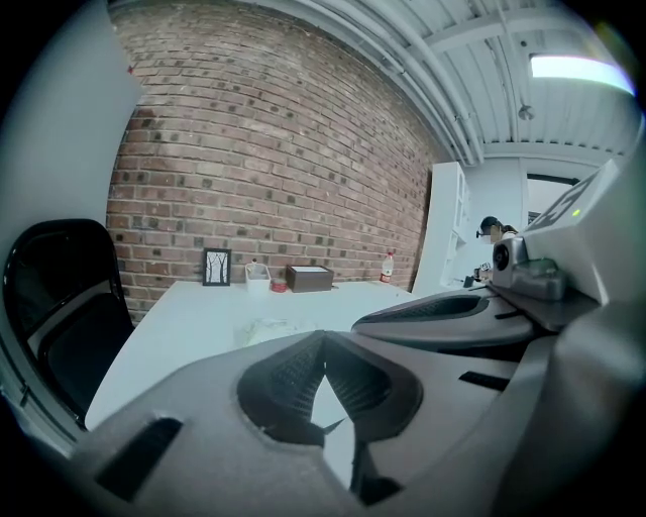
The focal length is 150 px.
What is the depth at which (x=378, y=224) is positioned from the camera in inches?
39.74

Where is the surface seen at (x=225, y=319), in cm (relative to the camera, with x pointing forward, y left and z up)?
(36.7, 27.3, -17.8)

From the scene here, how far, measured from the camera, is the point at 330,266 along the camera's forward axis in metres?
0.871

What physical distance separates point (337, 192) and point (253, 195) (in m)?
0.435

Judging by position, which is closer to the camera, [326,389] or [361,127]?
[326,389]

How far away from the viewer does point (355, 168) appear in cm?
82.3

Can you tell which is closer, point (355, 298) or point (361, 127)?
point (355, 298)

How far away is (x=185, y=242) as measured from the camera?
0.485 m

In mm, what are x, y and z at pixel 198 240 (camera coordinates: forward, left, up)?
(512, 502, 62)

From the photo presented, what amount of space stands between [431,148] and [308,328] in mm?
2097

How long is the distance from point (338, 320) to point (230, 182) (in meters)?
0.674

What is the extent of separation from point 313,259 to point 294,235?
164mm

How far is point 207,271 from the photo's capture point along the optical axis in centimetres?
52.4

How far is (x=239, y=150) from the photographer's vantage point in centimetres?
51.5

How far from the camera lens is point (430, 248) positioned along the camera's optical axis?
1.252m

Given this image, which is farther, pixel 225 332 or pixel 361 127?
pixel 361 127

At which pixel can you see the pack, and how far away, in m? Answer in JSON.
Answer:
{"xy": [264, 330], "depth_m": 0.275}

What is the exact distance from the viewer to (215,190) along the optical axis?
50.8 centimetres
